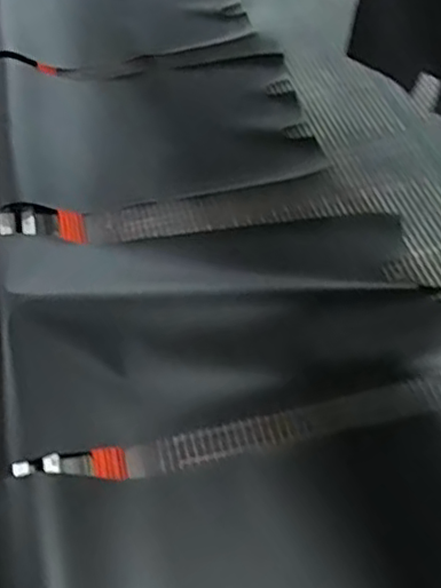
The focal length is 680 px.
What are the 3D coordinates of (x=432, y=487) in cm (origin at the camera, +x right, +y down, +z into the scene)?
(23.2, 21.3, 77.3)

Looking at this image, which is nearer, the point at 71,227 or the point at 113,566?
the point at 113,566

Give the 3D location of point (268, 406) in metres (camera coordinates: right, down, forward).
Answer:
(0.056, 0.132, 0.809)

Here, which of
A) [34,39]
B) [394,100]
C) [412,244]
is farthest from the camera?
[34,39]

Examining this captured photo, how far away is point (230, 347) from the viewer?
826 millimetres

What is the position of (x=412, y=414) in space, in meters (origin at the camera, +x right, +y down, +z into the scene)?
(0.217, 0.137, 0.795)

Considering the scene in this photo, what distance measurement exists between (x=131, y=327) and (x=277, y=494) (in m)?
0.263

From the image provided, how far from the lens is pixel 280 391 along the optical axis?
0.810 m

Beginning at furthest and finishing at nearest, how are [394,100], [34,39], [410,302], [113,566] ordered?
1. [34,39]
2. [394,100]
3. [410,302]
4. [113,566]

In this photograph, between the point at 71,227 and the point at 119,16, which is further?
the point at 119,16

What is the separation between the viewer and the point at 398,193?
1057 millimetres

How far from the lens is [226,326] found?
2.746 ft

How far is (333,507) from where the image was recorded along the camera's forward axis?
2.566 ft

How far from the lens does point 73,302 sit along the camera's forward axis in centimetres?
85.3

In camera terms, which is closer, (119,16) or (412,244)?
(412,244)

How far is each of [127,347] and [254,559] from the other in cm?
28.5

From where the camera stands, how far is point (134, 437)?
78.6cm

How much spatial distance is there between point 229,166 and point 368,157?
8.76 inches

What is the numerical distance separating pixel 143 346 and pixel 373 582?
36.8cm

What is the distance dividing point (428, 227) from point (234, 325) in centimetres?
35.6

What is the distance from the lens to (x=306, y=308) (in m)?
0.837

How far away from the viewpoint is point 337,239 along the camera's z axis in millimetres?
988

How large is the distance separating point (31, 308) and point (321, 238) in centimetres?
42.2
